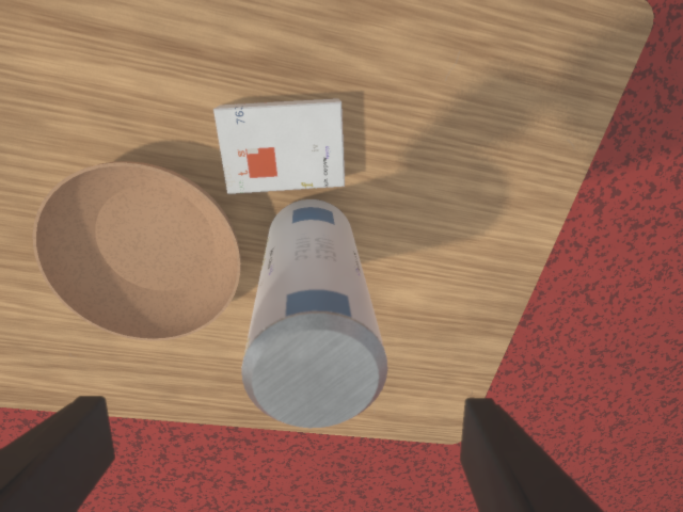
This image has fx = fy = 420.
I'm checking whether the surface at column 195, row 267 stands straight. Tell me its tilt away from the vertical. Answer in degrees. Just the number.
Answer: 90
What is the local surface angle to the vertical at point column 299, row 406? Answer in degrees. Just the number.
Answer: 90
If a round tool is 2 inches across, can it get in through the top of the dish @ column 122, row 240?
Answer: Yes
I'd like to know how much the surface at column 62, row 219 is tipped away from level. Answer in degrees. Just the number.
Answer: 55
